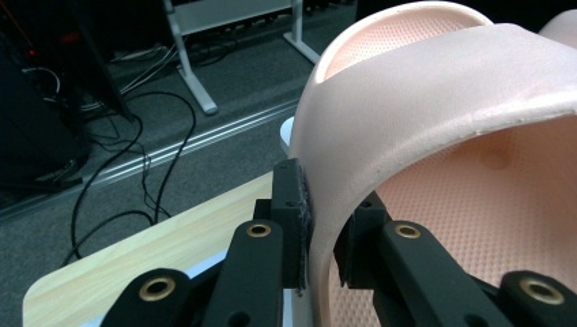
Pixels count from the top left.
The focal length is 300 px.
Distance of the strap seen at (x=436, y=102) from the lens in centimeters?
The distance from the camera to the strap seen at (x=436, y=102) comes out to 7.0 centimeters.
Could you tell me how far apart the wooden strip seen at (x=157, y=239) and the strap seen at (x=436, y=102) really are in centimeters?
The estimated distance from the strap seen at (x=436, y=102) to the wooden strip seen at (x=157, y=239) is 41.2 centimeters.
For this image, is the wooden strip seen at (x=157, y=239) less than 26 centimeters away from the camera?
no
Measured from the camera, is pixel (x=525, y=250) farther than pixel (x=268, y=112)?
no
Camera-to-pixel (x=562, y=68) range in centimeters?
The z-distance from the camera to pixel (x=562, y=68) is 6.7 centimeters.
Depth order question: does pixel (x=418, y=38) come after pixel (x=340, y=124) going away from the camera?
yes
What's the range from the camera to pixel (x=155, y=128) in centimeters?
Relative to the camera, pixel (x=155, y=128) sits at a depth of 146.4 centimeters.
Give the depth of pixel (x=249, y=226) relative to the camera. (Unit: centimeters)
The photo places pixel (x=249, y=226) at a depth of 7.4 centimeters.
